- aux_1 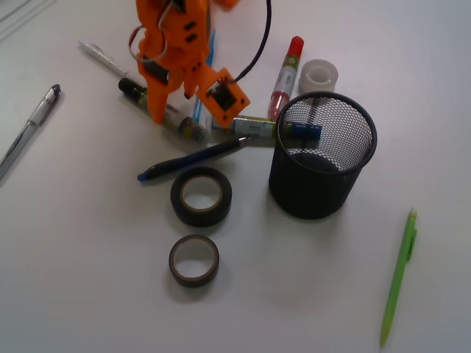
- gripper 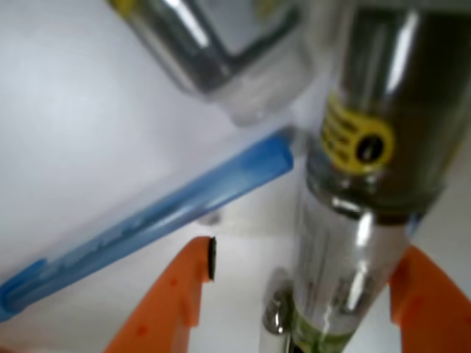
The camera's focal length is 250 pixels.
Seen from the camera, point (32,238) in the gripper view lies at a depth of 0.076 meters.
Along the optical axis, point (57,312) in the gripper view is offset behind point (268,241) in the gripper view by 0.027 meters.
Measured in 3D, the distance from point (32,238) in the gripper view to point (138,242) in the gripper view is 0.037 meters.
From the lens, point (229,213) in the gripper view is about 0.070 meters away.
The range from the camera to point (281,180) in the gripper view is 0.064 meters.
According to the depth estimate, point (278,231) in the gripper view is 0.075 meters from the camera.
